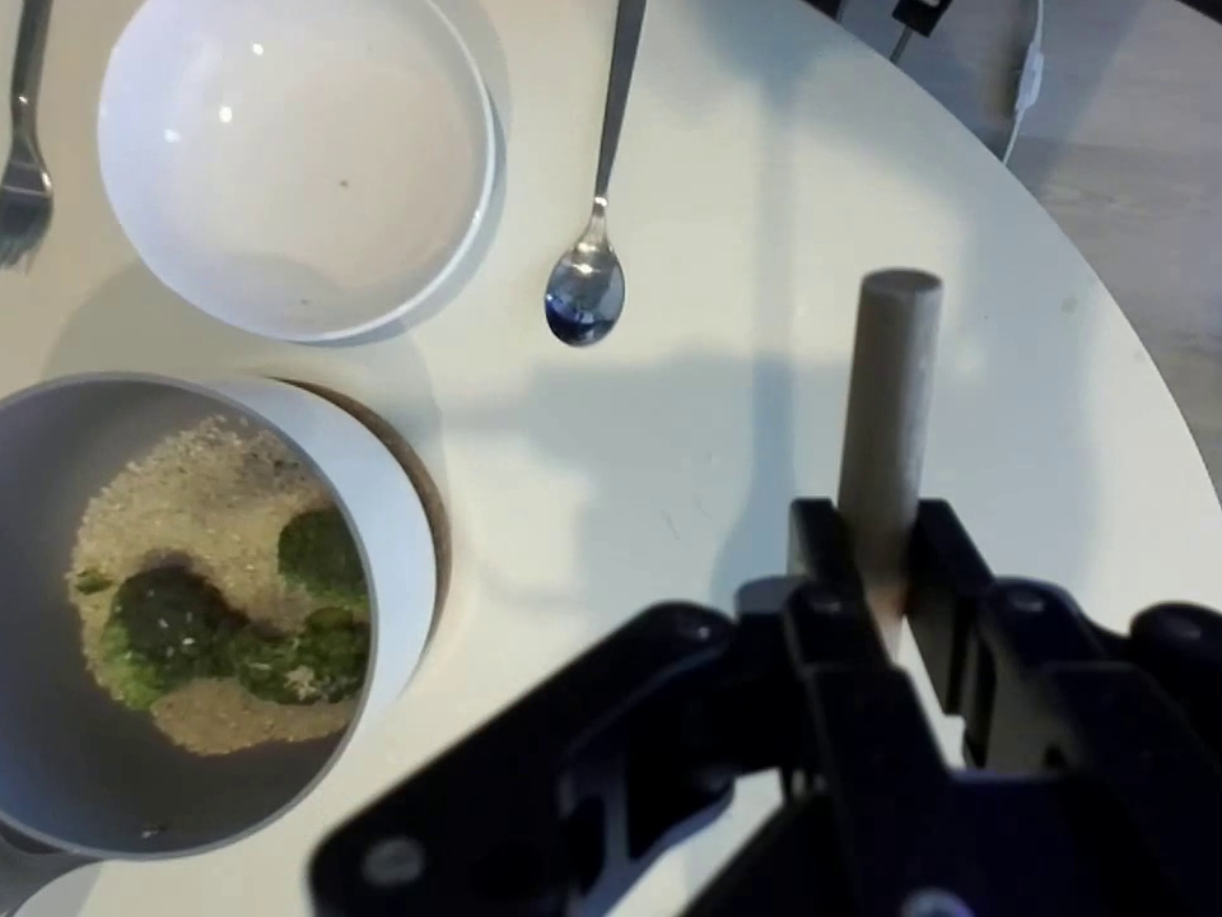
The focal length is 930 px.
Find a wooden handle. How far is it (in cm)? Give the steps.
Location: (898, 316)
Edge pixels: (843, 456), (920, 464)
Apparent span = √((920 − 843)² + (464 − 456)²) = 77 px
True span ≈ 1.3 cm
Depth = focal length × true span ÷ apparent span = 930 × 1.3 ÷ 77 = 15.7 cm
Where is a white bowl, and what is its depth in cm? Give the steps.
Location: (298, 142)
Edge pixels: (102, 170), (494, 170)
Apparent span = 494 − 102 = 392 px
True span ≈ 17.6 cm
Depth = focal length × true span ÷ apparent span = 930 × 17.6 ÷ 392 = 41.8 cm
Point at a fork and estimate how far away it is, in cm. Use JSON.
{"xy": [21, 214], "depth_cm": 47.1}
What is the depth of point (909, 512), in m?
0.157
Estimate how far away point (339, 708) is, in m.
0.450
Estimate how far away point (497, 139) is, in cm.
47.1
